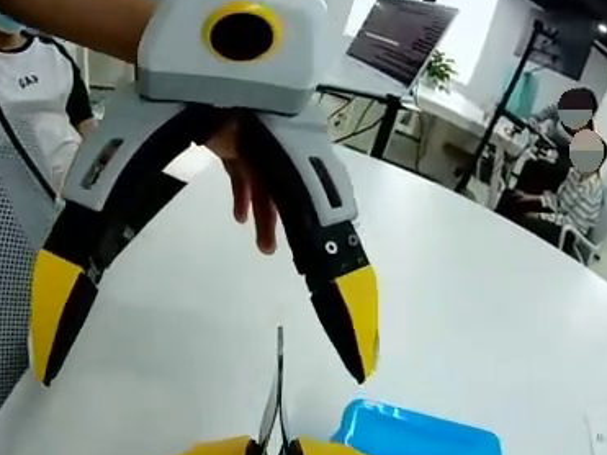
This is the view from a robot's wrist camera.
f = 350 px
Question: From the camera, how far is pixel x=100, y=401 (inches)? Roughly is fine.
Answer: 7 in.

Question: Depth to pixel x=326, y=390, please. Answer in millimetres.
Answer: 241 mm.

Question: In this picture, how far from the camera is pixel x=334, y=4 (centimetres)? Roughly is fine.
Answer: 340 cm.

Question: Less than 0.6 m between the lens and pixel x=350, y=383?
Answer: Yep.

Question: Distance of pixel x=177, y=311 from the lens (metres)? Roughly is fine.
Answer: 0.26 m.

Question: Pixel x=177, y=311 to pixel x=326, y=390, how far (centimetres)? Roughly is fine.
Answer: 13 cm.

